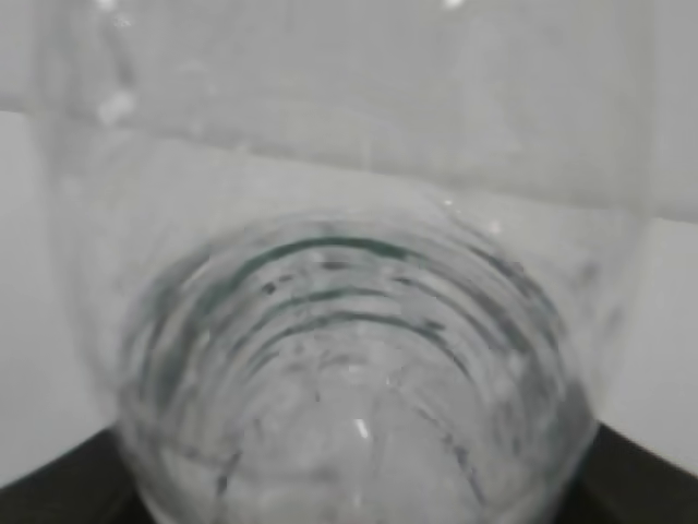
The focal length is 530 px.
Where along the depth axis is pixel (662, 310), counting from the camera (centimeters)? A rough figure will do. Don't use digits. thirty-two centimetres
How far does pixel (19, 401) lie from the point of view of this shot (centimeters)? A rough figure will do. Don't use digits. twenty-five centimetres
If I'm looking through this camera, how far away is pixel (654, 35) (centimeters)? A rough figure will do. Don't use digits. thirty-nine centimetres
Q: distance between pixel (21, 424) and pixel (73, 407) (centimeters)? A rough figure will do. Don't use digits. two centimetres
